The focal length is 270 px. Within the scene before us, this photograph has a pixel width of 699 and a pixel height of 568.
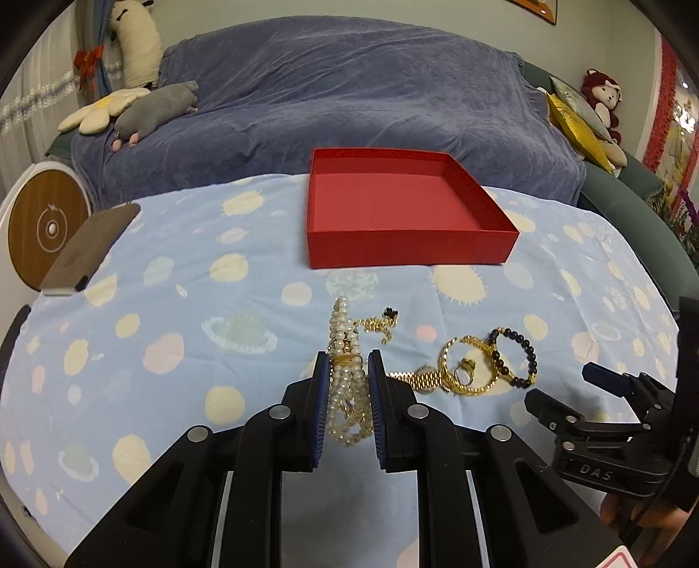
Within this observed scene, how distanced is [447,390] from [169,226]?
0.411 m

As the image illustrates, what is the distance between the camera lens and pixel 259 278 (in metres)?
0.270

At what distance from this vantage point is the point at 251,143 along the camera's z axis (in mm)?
723

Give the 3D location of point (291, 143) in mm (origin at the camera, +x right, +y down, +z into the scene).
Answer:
(-187, -467, 738)

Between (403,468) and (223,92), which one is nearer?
(403,468)

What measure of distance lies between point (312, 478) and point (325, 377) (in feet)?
0.352

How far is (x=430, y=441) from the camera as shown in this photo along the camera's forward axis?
0.064 m

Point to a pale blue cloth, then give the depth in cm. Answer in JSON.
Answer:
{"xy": [183, 306], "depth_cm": 23.9}

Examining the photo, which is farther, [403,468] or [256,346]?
[256,346]

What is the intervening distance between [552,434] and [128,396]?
382 millimetres

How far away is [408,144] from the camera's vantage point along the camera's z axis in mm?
763

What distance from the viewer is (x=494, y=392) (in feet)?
0.650

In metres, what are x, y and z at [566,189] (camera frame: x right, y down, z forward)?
(0.942, -0.455, 0.837)

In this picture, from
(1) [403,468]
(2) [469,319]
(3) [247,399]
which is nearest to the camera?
(1) [403,468]

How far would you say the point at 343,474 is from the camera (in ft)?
0.511

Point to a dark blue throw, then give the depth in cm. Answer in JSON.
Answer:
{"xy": [350, 88], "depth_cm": 90.7}

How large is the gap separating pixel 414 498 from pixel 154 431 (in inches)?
8.10

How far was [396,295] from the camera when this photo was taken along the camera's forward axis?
264 mm

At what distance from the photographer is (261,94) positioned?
902mm

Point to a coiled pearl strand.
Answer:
(347, 376)
